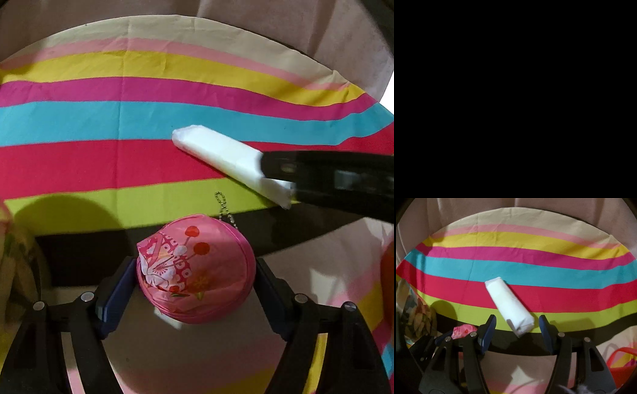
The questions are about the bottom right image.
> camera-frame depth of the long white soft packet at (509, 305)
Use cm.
Estimated at 15.8 centimetres.
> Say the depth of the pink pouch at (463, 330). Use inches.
Roughly 5.4 inches.
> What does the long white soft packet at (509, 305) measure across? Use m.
About 0.041 metres across.
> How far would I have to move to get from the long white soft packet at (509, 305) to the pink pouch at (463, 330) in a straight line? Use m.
That's roughly 0.098 metres.
